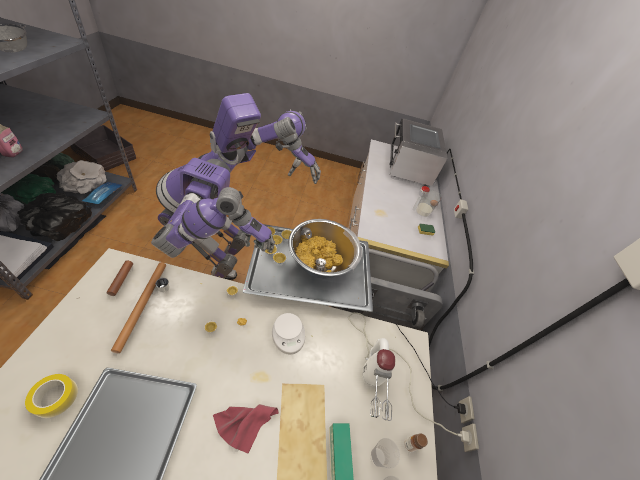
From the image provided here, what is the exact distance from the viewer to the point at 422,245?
6.039ft

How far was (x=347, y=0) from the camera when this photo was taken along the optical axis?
96.88 inches

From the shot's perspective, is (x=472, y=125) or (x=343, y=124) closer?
(x=472, y=125)

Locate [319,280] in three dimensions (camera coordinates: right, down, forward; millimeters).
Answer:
(-2, 187, 1409)

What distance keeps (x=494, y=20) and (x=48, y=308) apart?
3444mm

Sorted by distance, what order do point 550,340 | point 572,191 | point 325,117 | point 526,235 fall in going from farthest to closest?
1. point 325,117
2. point 526,235
3. point 572,191
4. point 550,340

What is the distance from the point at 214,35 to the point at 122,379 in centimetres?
298.1

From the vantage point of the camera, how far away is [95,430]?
94.4cm

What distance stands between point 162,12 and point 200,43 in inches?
14.89

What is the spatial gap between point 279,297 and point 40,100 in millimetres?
2279

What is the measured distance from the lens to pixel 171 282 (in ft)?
4.338

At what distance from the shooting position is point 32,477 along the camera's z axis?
2.795ft

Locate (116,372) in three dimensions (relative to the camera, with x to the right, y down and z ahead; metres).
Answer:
(-0.702, 0.457, 1.051)

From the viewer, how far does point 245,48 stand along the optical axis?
2854mm

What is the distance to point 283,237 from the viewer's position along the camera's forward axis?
1.514 metres

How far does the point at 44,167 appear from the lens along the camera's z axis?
7.741ft

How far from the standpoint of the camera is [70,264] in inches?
82.50

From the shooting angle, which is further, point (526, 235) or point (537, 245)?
point (526, 235)

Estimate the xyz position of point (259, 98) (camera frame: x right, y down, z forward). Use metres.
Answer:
(-0.629, -1.472, 3.169)

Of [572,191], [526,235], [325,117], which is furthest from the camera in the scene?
[325,117]

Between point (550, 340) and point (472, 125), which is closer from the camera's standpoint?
point (550, 340)

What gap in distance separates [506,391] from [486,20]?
8.146 ft

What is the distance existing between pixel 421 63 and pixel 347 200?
1.370 metres
